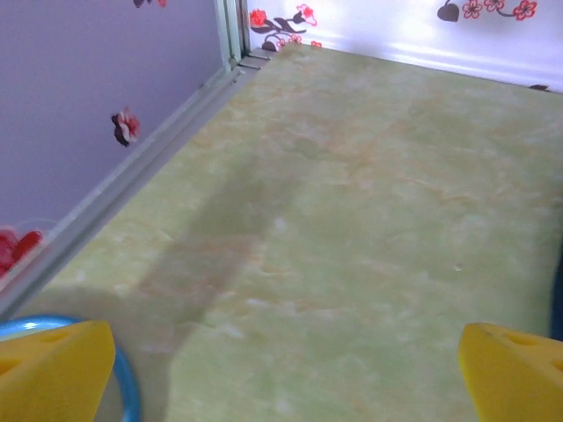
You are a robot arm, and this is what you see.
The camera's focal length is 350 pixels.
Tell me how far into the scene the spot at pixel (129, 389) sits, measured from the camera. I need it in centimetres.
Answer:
About 19.8 centimetres.
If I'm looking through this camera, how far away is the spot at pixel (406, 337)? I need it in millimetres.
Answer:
About 221 millimetres.
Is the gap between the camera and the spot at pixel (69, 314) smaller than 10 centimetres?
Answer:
Nope.
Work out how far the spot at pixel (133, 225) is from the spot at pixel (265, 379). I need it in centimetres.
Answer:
About 16.3 centimetres.
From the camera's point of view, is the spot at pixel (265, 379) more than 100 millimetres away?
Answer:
Yep.
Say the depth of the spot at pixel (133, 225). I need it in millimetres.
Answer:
About 284 millimetres.
